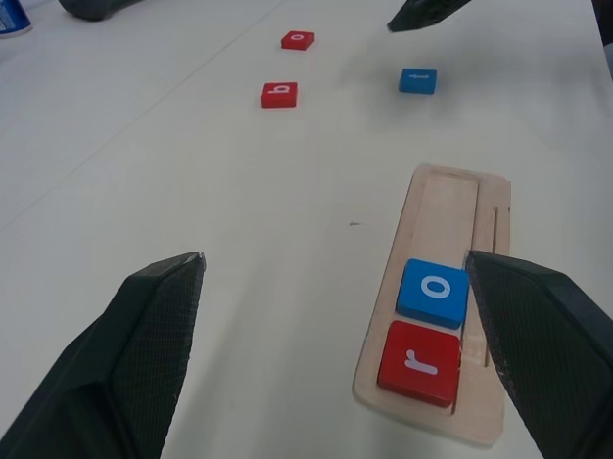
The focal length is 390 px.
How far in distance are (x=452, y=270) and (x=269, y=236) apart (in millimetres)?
101

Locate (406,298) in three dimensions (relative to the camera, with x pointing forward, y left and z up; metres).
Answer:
(0.178, -0.046, -0.032)

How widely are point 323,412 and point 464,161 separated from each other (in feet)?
0.620

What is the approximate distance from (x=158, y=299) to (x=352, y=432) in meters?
0.110

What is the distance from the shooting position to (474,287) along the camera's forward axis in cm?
10.0

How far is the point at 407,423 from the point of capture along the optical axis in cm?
15.0

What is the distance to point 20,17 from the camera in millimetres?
527

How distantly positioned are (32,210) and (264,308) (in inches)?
7.34

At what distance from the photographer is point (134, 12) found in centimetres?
54.9

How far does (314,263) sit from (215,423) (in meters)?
0.090

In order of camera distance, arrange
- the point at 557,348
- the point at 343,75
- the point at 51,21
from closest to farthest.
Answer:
the point at 557,348 < the point at 343,75 < the point at 51,21

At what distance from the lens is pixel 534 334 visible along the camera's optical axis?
0.075m

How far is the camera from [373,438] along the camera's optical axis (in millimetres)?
147

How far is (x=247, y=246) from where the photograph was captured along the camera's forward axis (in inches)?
8.70

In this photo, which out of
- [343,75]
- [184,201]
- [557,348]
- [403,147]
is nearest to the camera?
[557,348]

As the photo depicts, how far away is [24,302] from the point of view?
8.05 inches

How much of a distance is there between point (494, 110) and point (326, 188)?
6.35 inches

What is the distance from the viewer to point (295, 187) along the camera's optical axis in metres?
0.254

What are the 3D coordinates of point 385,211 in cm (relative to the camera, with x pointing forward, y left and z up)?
(23.3, -4.7, 1.1)

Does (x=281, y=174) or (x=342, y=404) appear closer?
(x=342, y=404)

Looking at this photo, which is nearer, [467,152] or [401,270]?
[401,270]

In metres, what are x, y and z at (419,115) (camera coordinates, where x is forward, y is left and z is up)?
(0.307, -0.089, 0.090)

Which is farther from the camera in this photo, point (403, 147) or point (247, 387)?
point (403, 147)
